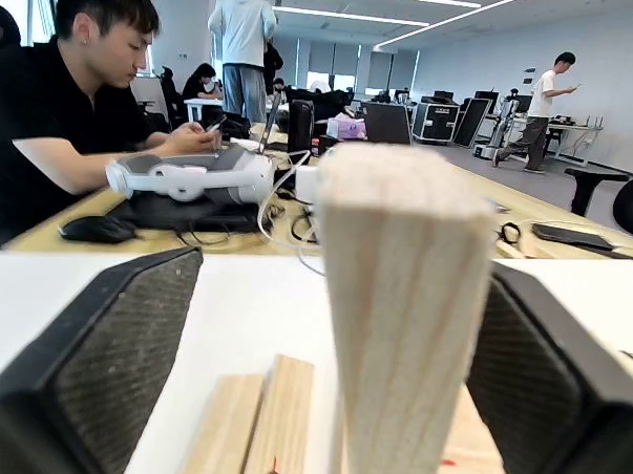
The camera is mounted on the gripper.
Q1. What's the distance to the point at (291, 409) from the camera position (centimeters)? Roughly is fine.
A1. 23

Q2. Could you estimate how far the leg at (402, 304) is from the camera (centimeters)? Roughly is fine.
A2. 5

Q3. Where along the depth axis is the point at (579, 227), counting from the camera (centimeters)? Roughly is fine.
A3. 76

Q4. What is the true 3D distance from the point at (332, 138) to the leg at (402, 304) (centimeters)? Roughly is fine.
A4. 121

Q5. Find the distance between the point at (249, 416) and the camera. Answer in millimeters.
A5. 237

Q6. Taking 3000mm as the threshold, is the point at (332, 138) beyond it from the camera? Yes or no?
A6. No

